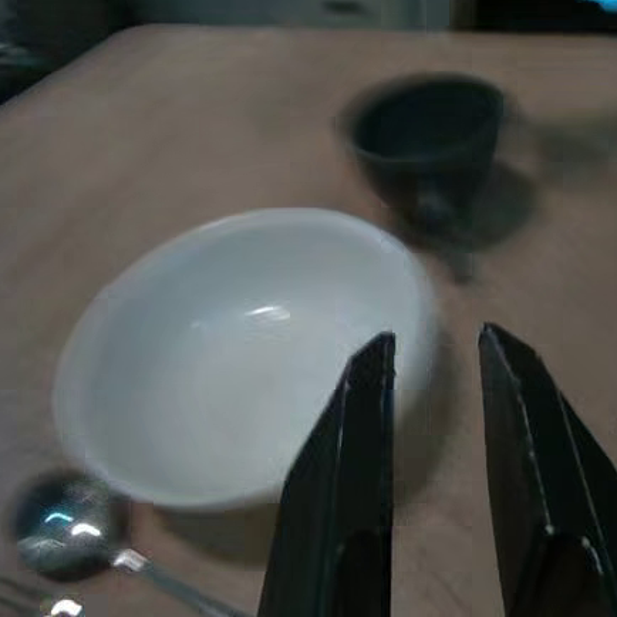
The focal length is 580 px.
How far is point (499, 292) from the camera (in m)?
0.315
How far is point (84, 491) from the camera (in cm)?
25.4
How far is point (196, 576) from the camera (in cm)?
22.5
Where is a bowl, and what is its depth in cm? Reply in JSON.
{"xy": [246, 347], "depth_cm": 29.5}
